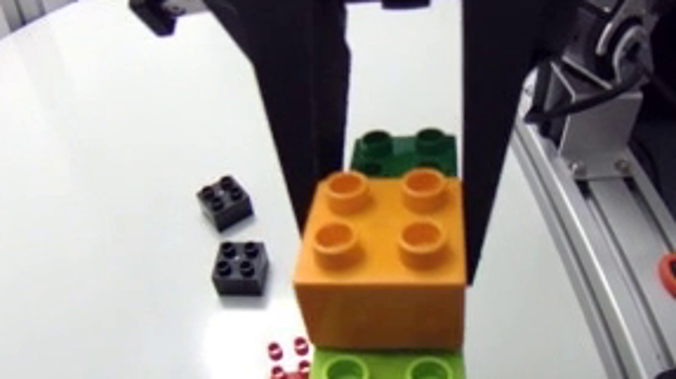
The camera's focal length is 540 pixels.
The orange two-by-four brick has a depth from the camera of 9.7cm.
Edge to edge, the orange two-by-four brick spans 3.1cm.
